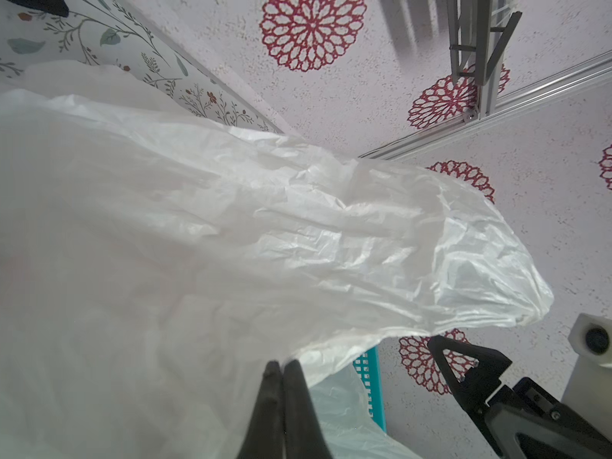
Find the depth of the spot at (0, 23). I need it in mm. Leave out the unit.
198

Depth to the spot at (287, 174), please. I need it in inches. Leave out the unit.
5.4

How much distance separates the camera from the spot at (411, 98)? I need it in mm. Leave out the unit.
611

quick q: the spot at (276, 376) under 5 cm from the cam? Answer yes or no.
no

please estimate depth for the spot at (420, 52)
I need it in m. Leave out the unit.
0.500

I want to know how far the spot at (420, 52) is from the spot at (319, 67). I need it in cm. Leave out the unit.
19.5

